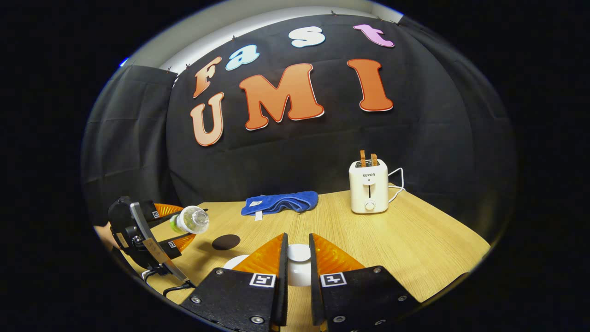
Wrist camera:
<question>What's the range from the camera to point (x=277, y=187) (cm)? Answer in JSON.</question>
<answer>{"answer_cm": 74}</answer>
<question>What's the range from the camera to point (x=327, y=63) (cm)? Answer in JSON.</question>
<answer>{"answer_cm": 51}</answer>
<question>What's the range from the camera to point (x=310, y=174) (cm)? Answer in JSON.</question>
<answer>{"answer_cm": 69}</answer>
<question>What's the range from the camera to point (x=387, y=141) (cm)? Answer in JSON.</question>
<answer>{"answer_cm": 54}</answer>
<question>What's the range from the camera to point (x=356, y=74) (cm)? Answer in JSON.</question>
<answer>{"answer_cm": 48}</answer>
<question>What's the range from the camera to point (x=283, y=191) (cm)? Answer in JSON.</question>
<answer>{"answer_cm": 74}</answer>
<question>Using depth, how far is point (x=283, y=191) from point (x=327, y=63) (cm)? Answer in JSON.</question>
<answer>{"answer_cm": 76}</answer>
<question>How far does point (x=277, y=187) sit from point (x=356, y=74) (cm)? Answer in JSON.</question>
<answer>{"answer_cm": 74}</answer>
